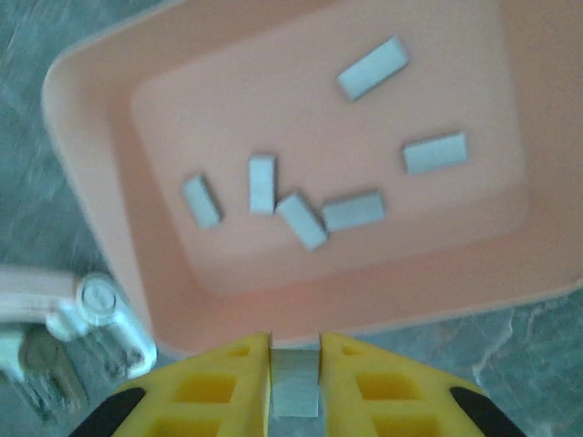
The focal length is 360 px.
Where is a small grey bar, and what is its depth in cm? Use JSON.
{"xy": [205, 209], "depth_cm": 18.0}
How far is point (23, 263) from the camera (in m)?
0.212
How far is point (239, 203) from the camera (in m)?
0.178
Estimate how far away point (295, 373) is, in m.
0.090
